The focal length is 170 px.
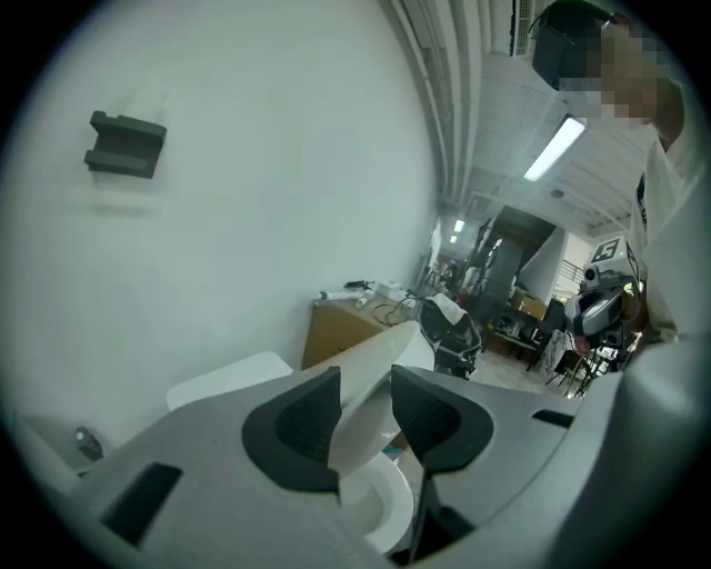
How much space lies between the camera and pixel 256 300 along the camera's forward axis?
57.8cm

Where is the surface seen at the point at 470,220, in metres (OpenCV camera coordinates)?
(2.939, -1.776, 3.936)

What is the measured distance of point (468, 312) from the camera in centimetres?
307.9

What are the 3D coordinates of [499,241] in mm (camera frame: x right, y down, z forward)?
(2832, -915, 2847)

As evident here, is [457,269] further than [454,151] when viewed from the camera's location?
Yes

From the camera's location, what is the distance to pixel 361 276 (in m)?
1.32

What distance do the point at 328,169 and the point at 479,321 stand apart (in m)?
3.48

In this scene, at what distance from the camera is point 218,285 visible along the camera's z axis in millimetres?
430

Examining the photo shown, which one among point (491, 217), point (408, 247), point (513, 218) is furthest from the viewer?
point (491, 217)

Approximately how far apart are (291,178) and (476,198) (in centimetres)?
357.6

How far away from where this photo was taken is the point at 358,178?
0.83 metres

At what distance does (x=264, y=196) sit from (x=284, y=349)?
73.1cm

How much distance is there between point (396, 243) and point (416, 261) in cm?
159.9

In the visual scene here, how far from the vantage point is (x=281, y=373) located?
19.81 inches

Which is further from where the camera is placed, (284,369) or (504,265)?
(504,265)

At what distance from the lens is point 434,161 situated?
202.4cm

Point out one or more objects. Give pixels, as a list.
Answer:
- bowl (382, 506)

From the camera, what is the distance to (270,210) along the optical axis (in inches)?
19.76
